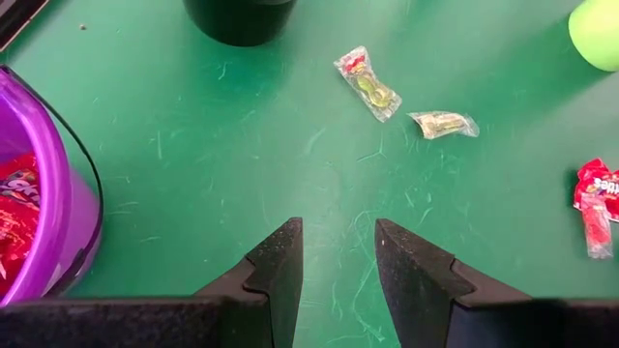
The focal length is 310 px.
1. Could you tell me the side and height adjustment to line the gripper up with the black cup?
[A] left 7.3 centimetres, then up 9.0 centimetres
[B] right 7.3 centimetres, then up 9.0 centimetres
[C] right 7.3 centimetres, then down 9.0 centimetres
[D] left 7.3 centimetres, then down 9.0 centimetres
[A] left 7.3 centimetres, then up 9.0 centimetres
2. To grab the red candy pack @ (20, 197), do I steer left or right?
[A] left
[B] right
[A] left
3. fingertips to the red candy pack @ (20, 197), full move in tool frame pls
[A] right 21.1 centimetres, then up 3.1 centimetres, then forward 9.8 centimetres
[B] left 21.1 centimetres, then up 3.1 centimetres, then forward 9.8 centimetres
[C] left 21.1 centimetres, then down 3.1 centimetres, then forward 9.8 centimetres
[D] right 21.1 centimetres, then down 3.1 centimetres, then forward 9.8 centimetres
[C] left 21.1 centimetres, then down 3.1 centimetres, then forward 9.8 centimetres
